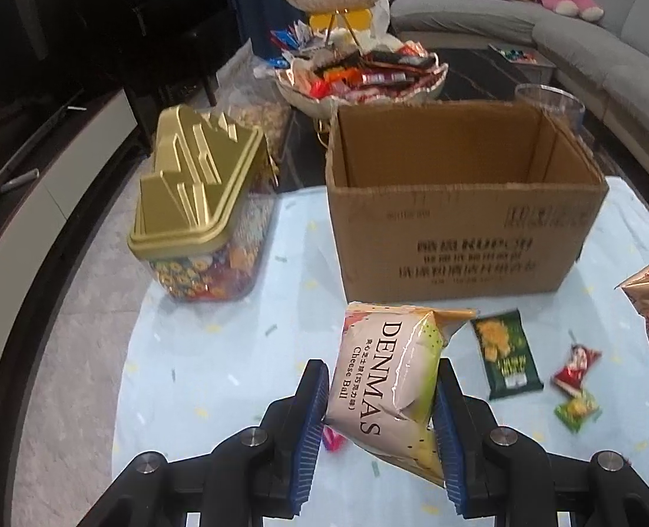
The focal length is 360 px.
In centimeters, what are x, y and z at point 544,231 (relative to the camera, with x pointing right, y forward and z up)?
(18.1, 26.0, 2.8)

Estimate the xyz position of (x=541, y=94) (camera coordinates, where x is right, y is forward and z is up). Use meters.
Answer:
(0.280, 0.384, 0.233)

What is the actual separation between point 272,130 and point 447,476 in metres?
0.619

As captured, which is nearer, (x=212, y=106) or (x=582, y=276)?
(x=582, y=276)

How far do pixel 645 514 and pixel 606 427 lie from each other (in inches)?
11.35

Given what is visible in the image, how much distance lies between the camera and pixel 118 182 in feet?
4.730

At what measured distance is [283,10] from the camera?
80.32 inches

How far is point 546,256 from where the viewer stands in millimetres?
285

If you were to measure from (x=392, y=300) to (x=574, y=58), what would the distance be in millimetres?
1484

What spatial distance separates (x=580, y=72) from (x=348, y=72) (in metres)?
1.246

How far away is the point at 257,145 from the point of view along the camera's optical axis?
0.420 metres

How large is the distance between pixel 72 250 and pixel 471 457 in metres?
1.469

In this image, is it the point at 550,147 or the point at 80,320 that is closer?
the point at 550,147

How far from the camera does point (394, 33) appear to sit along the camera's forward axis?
1665 mm

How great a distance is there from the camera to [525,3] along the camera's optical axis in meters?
1.500

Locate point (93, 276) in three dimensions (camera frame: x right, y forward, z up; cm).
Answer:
(-82.6, 110.2, -3.7)

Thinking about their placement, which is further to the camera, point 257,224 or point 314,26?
point 314,26

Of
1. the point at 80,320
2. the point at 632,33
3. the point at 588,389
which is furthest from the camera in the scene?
the point at 632,33

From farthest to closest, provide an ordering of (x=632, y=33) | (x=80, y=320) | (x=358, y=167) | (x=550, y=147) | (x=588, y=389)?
(x=632, y=33), (x=80, y=320), (x=358, y=167), (x=550, y=147), (x=588, y=389)

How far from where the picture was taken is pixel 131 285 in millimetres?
1035

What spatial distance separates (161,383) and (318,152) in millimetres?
417

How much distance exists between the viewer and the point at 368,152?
38.1 cm

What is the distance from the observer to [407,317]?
0.105 m
